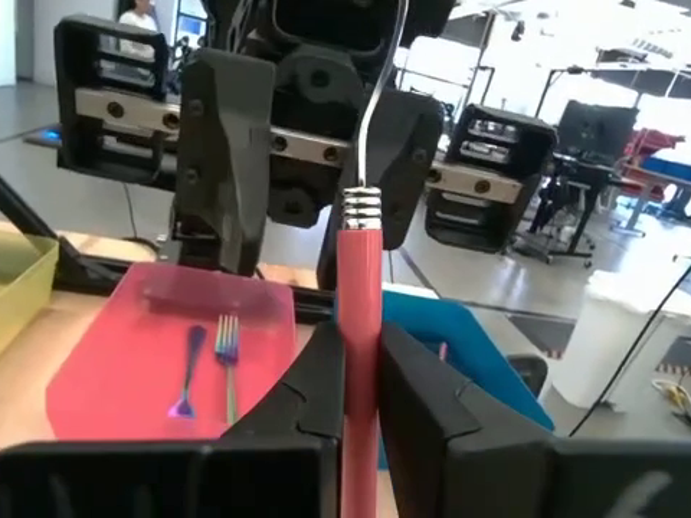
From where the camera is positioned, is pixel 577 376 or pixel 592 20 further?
pixel 592 20

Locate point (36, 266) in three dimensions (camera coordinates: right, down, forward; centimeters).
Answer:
(-32.5, 0.8, 46.9)

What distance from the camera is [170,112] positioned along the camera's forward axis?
170 mm

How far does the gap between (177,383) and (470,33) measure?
5.04m

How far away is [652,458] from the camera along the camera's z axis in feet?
0.12

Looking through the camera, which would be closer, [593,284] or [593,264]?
[593,284]

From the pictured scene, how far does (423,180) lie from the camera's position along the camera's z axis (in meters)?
0.17

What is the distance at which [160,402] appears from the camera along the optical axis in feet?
1.38

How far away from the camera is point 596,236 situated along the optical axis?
15.867ft

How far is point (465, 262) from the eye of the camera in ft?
12.48

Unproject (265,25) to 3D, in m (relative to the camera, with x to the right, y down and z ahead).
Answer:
(-0.031, -0.091, 0.179)

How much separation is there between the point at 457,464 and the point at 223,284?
0.52 meters

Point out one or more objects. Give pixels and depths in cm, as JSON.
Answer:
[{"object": "red-handled fork", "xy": [360, 310], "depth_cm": 9.4}]

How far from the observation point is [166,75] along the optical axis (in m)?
0.17

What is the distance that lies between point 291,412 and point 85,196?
3.55 m

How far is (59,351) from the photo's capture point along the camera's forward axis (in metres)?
0.45

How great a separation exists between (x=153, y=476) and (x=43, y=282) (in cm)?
56.3

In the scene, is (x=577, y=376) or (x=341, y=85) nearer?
(x=341, y=85)
